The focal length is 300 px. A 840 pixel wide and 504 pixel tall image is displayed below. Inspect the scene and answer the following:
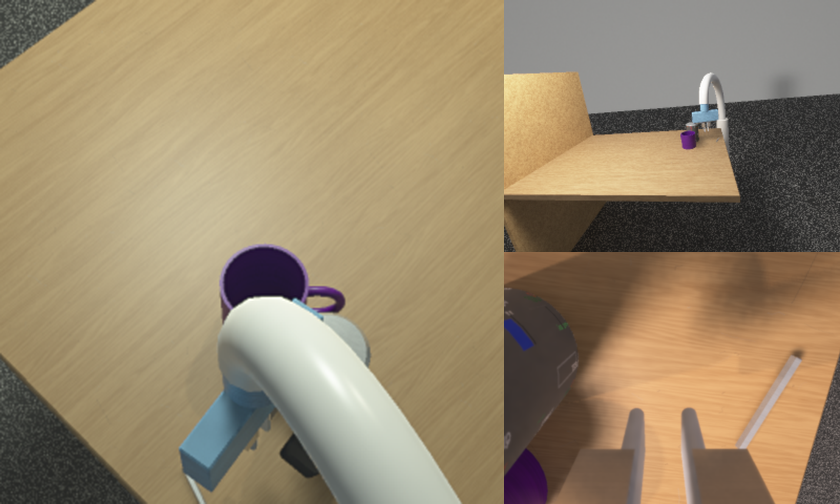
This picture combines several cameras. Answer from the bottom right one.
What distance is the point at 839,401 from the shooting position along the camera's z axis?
882 mm

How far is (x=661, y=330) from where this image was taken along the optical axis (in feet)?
0.549

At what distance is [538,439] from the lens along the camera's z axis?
18.5 centimetres

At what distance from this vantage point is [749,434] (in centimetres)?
18.4

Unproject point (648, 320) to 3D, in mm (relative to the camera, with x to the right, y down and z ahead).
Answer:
(-13, -32, 165)

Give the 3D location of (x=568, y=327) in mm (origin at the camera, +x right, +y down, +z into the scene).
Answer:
(-56, -27, 158)

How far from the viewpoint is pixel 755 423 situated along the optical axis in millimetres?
182

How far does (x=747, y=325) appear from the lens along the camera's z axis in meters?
0.169

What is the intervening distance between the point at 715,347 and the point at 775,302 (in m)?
0.041

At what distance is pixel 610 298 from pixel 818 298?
4.51 inches

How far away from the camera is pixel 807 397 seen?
185mm

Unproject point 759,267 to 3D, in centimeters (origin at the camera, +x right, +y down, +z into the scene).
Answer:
(4.7, -5.9, 15.9)

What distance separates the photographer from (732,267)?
0.520 feet

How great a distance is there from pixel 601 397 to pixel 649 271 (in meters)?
0.079

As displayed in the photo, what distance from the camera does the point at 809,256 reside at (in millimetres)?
159
